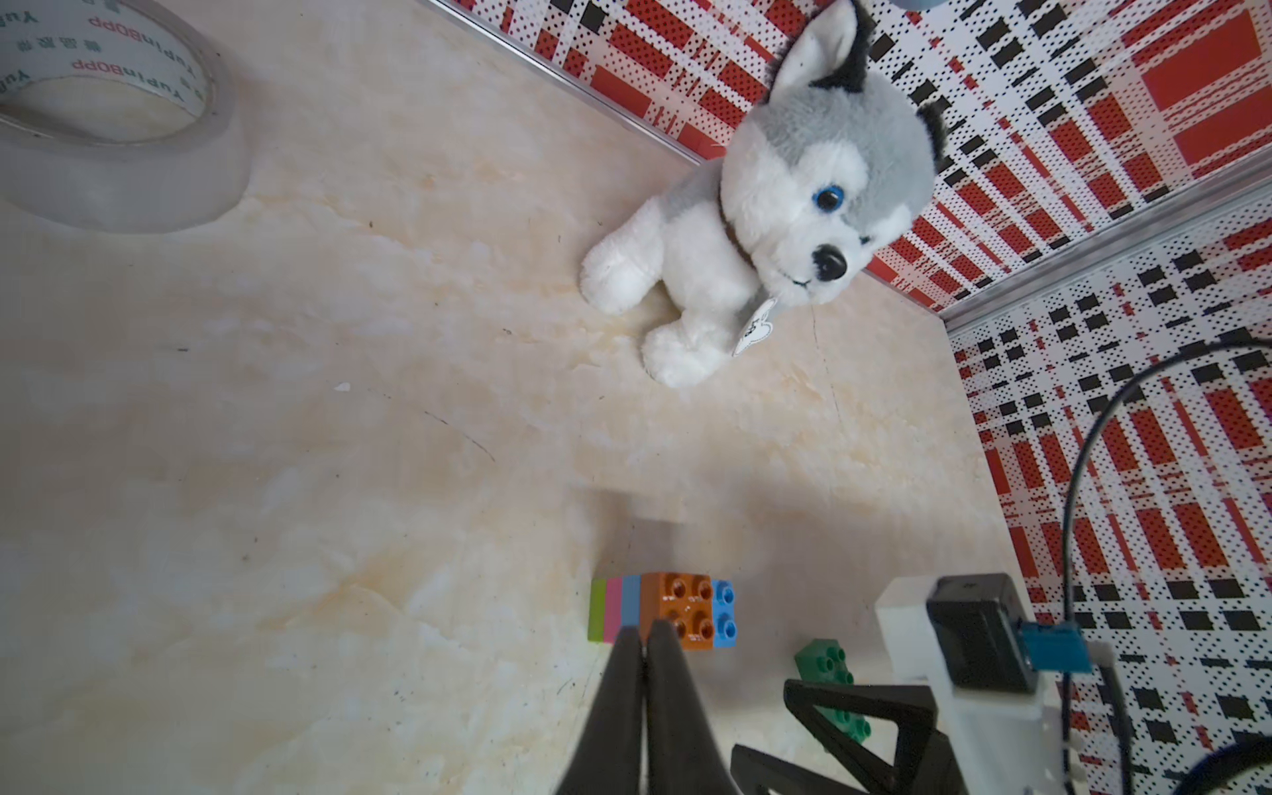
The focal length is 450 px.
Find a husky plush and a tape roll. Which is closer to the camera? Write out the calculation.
Husky plush: at (757, 238), depth ≈ 25.7 cm
Tape roll: at (165, 183), depth ≈ 19.9 cm
Comparison: 19.9 < 25.7
Answer: tape roll
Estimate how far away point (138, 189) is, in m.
0.194
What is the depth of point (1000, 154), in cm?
54.6
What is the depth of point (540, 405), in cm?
29.6
